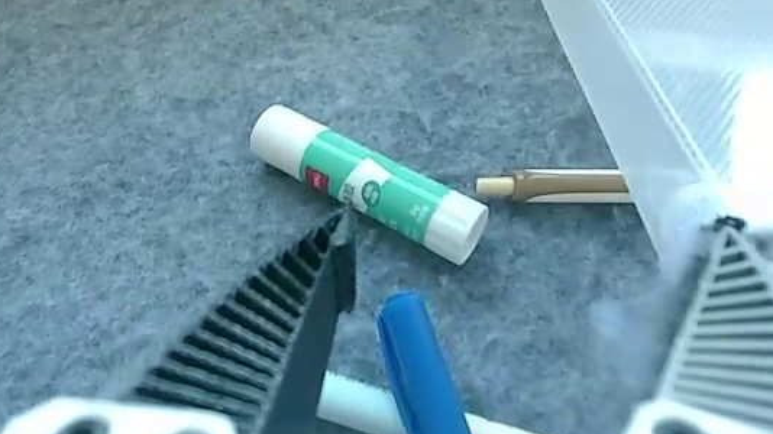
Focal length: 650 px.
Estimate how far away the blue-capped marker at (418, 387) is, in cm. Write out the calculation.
Actual size ~ 1.5 cm
Endpoints: (394, 396), (450, 376)
Size in pixels = sqrt((450 - 394)**2 + (396 - 376)**2) = 59 px
Depth = focal length * actual size / size in pixels = 650 * 1.5 / 59 = 16.5 cm
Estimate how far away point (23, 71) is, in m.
0.27
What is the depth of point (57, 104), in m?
0.26
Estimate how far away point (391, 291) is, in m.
0.20
